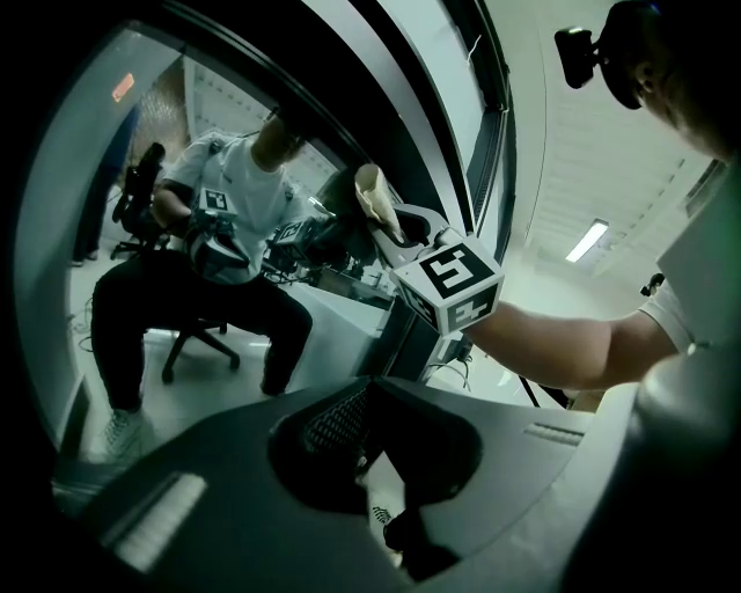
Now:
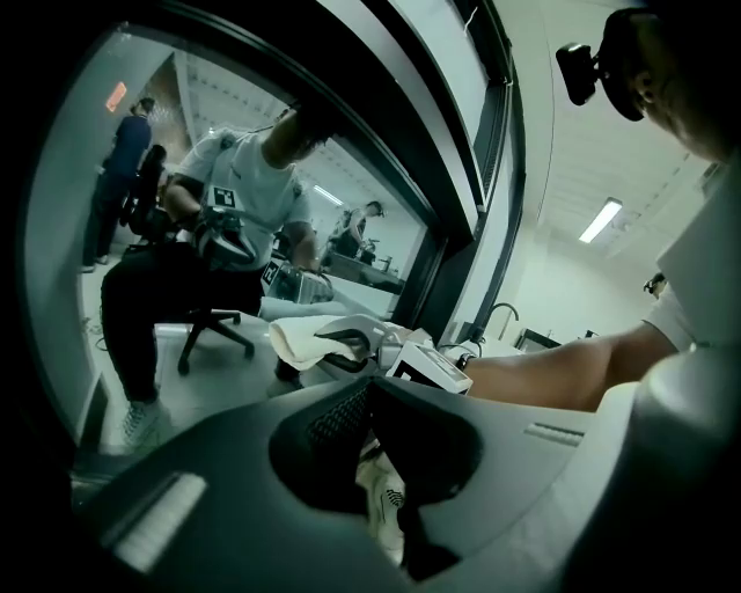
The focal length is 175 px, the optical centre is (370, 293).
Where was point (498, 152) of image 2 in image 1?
[491, 176]
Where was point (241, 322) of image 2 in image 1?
[227, 332]
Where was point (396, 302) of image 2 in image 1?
[386, 320]
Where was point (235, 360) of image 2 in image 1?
[220, 371]
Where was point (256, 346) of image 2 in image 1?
[241, 358]
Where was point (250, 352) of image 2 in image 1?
[235, 364]
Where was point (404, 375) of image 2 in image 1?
hidden
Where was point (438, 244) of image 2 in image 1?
hidden
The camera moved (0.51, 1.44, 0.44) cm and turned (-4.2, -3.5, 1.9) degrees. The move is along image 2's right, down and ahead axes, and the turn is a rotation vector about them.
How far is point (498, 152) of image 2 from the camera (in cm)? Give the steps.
Same point in image 1: (491, 176)
Lens distortion: too large to triangulate
Estimated depth ≈ 40.5 cm
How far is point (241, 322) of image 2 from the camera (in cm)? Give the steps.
Same point in image 1: (227, 332)
Lens distortion: too large to triangulate
Estimated depth ≈ 112.5 cm
